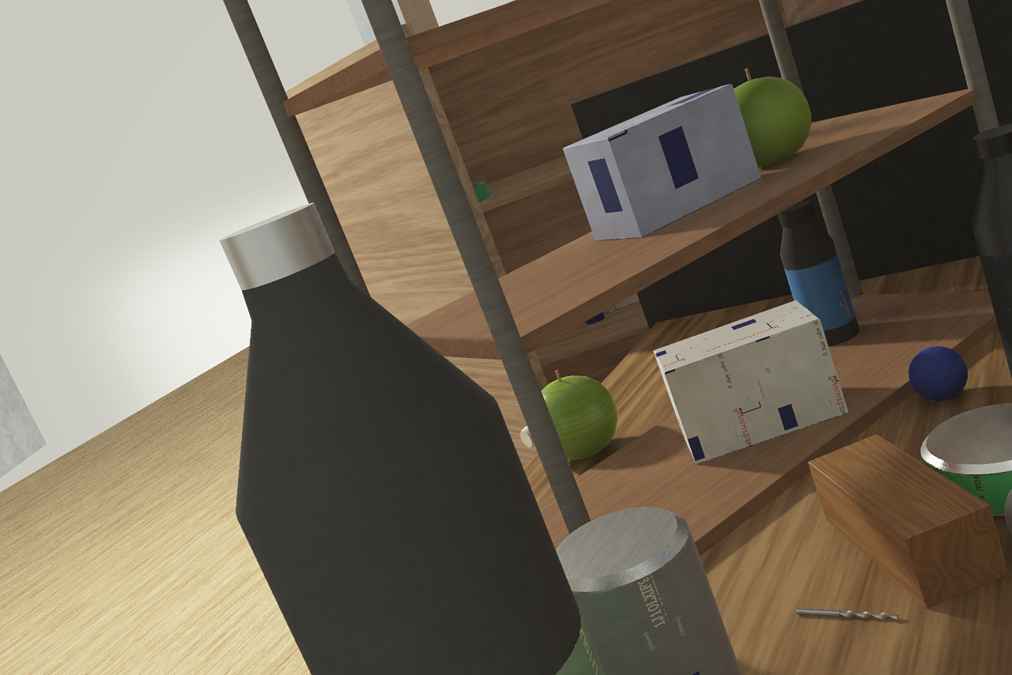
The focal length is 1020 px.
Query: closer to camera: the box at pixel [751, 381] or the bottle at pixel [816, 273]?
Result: The box.
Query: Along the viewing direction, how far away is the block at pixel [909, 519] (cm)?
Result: Approx. 53.0 cm.
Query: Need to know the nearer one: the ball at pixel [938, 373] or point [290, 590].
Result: Point [290, 590].
